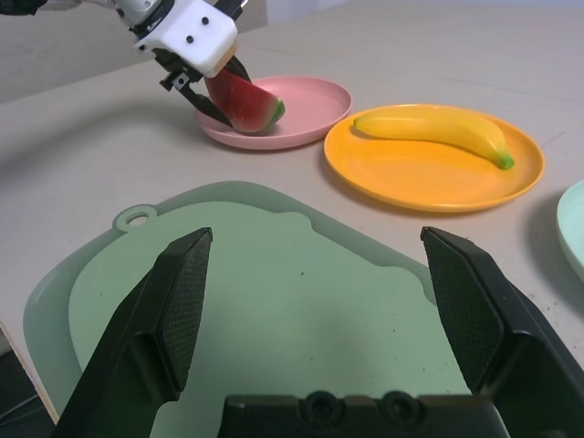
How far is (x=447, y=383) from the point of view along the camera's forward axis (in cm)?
18.4

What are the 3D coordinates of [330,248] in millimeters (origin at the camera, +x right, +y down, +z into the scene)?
(33, 23, 273)

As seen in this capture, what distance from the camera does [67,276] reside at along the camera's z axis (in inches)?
10.73

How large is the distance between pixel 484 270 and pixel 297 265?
175 mm

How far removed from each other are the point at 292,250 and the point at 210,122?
0.781ft

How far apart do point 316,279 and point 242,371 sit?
80 mm

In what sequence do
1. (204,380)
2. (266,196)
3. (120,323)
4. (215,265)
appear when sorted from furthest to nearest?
1. (266,196)
2. (215,265)
3. (204,380)
4. (120,323)

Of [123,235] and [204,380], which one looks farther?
[123,235]

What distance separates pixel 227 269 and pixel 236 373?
3.22 inches

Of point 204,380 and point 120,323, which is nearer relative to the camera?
point 120,323

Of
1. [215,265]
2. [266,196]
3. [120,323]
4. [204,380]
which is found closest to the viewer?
[120,323]

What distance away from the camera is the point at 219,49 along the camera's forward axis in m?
0.329

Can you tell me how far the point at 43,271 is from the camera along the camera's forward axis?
11.01 inches

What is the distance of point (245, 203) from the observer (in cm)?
32.7

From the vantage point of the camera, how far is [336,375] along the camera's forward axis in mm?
196

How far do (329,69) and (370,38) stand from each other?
0.590ft

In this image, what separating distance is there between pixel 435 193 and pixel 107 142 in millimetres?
391

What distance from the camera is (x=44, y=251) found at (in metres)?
0.298

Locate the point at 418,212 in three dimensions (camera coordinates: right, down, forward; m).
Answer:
(0.107, -0.005, 0.293)

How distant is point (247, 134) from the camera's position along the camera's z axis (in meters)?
0.421

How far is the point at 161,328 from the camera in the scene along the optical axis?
8.0cm

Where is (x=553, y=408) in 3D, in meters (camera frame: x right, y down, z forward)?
(0.052, 0.037, 0.069)

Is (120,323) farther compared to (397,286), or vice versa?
(397,286)
